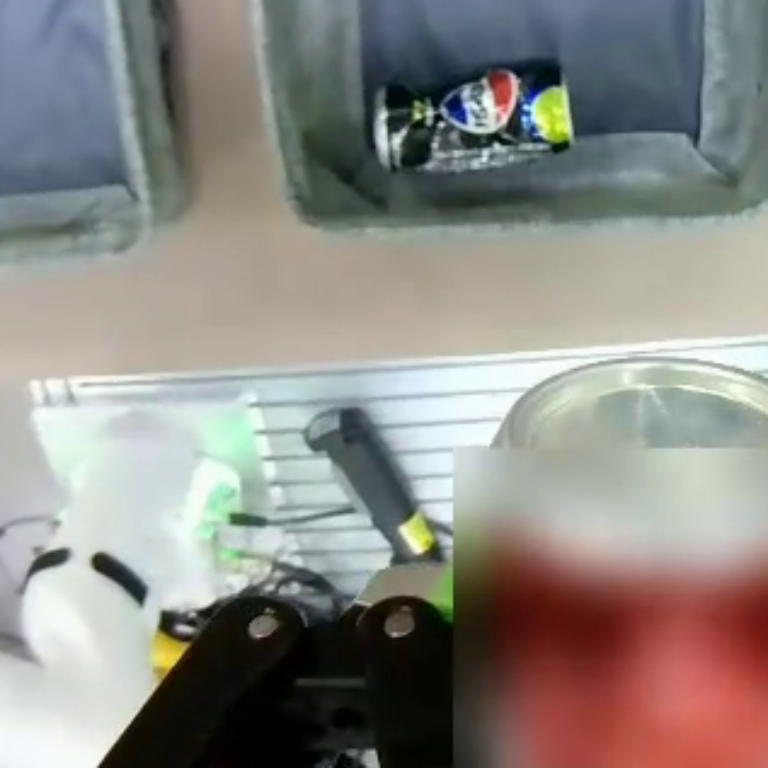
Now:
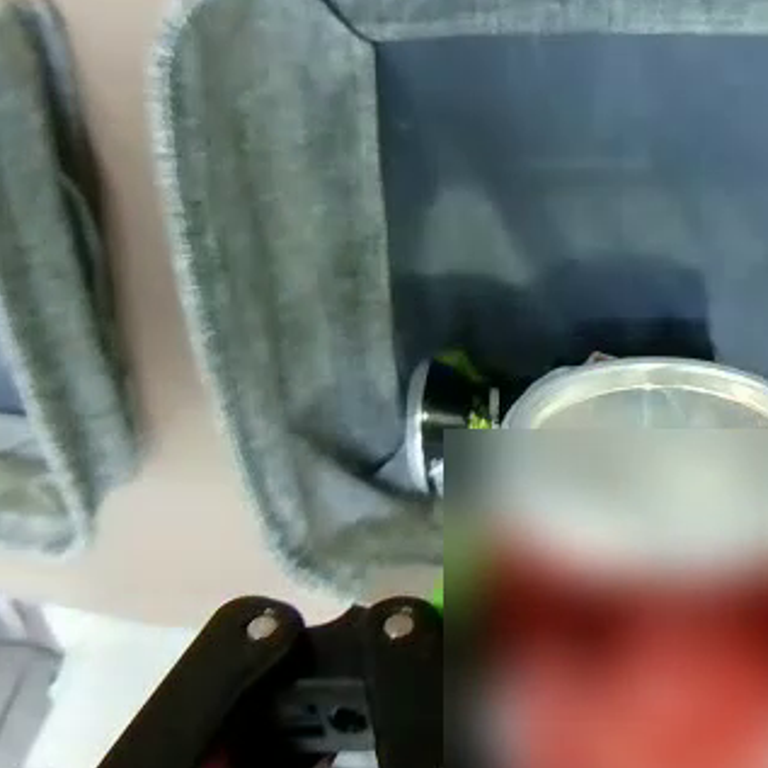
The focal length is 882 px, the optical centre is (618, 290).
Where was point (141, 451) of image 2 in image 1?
[178, 202]
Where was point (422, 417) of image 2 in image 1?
[385, 115]
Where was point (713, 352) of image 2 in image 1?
[562, 79]
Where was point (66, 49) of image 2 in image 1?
out of view
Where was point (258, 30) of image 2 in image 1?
out of view
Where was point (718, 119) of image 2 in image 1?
out of view
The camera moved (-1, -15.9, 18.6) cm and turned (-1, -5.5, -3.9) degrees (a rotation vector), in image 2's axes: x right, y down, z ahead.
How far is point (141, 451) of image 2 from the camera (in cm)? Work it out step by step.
Same point in image 1: (178, 202)
Lens distortion: too large to triangulate
Depth ≈ 36.2 cm
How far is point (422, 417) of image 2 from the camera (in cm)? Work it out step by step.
Same point in image 1: (385, 115)
Lens distortion: too large to triangulate
Depth ≈ 29.3 cm
